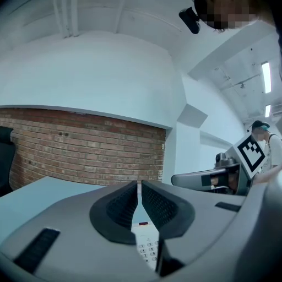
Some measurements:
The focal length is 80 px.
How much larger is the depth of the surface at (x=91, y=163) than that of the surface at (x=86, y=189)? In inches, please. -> 5.2
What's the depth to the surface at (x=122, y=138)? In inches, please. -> 32.4
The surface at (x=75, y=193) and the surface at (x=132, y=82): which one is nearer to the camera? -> surface at (x=75, y=193)
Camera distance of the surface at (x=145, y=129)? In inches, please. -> 36.3
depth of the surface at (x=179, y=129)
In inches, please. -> 33.4
